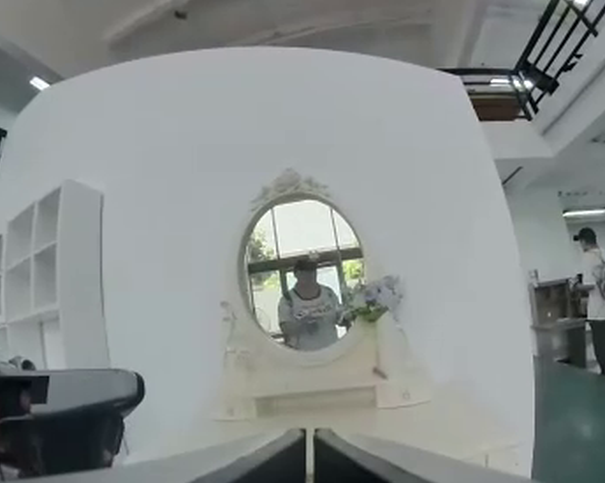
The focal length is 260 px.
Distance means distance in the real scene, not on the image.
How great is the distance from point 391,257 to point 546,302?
3959 mm

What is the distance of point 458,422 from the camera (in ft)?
2.275

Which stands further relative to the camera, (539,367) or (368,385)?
(539,367)

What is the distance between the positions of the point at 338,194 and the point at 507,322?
775 mm

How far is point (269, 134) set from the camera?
1124mm

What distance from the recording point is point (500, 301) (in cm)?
80.4

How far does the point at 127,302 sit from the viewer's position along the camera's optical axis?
3.687 ft

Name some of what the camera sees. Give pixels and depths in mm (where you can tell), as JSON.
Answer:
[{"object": "person", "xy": [602, 308]}, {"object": "dressing table", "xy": [306, 394], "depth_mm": 790}]

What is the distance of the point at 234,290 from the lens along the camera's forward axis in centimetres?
94.3

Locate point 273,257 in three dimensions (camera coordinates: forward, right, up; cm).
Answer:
(100.2, -11.0, -5.8)

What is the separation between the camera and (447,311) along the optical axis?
2.701ft

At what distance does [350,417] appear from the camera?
0.692 meters

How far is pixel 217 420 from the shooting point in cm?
73.2

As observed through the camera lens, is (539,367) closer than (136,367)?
No

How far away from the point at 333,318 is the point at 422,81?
111.6 centimetres

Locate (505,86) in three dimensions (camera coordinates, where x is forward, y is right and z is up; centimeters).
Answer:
(288.8, 263.7, 219.0)

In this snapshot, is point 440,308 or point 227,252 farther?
point 227,252

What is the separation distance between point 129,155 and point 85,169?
403 millimetres
